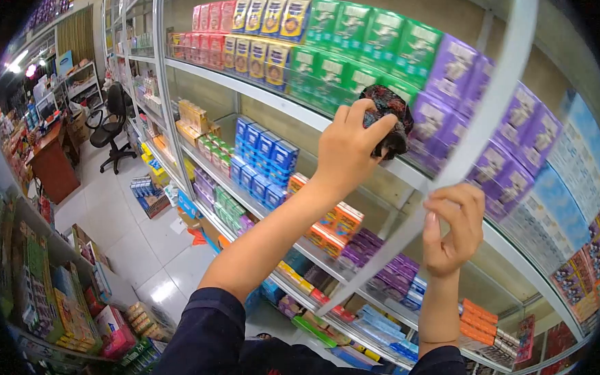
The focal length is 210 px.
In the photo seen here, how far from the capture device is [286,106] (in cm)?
34.2

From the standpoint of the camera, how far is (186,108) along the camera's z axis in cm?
70.1

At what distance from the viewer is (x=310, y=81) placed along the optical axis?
11.50 inches

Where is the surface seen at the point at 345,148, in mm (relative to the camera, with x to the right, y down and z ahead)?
(49, -43, 224)

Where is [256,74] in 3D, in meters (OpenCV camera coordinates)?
(-0.081, -0.212, 0.348)

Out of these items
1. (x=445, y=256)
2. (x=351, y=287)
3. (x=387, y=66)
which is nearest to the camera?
(x=445, y=256)

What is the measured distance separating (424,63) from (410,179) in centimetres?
15.7

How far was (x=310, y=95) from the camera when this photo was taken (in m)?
0.310

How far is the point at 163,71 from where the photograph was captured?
56.2 cm

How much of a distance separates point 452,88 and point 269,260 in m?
0.316

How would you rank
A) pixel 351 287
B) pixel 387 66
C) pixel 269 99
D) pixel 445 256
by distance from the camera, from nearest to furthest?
pixel 445 256
pixel 387 66
pixel 269 99
pixel 351 287

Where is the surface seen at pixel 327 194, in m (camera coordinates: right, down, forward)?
(0.032, 0.008, 0.243)

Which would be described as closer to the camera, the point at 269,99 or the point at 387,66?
the point at 387,66

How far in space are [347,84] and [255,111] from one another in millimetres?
740

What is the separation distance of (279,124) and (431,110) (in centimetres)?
72.6

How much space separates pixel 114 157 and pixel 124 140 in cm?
23.9

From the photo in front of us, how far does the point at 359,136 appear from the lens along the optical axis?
0.213 meters

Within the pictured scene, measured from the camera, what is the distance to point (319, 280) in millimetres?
944

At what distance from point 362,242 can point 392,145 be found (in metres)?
0.320

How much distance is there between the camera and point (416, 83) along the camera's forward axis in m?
0.211

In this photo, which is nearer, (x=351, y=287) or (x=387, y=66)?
(x=387, y=66)

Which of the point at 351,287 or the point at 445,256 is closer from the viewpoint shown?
the point at 445,256

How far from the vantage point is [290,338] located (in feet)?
3.338
